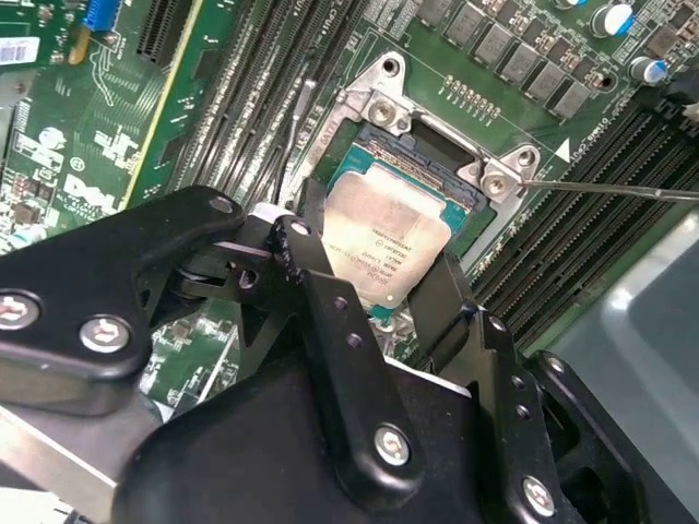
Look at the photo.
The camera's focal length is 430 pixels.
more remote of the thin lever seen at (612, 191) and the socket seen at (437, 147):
the socket
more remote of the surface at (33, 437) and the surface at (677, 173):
the surface at (677, 173)
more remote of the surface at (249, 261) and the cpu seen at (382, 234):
the cpu seen at (382, 234)
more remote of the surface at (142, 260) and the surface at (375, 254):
the surface at (375, 254)
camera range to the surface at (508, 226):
16.4 centimeters
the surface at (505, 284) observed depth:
17.4 centimeters
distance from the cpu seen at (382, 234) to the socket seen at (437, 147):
3.8 centimeters
